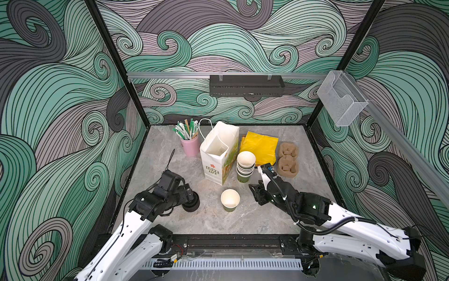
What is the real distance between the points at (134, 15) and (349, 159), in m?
1.27
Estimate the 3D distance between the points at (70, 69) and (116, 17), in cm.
32.7
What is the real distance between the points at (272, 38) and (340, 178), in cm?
84.1
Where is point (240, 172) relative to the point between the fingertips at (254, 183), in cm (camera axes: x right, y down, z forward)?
-4.1, -2.2, 12.1
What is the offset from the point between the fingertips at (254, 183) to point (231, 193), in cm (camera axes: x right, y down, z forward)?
-9.1, 6.7, 8.2
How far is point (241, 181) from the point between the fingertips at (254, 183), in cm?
21.2
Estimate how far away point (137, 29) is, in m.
0.81
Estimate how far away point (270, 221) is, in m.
0.82
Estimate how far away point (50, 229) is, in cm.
56.5
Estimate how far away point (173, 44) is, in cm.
86.3
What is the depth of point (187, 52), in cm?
89.1
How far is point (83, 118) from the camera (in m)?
0.70
